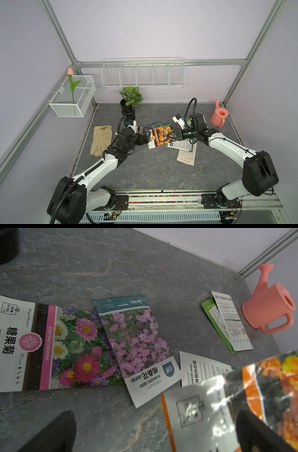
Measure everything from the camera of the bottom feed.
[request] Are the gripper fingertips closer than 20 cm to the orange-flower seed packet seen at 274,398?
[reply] yes
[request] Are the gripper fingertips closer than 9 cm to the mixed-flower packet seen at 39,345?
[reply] no
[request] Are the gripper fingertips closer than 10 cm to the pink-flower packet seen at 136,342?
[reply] no
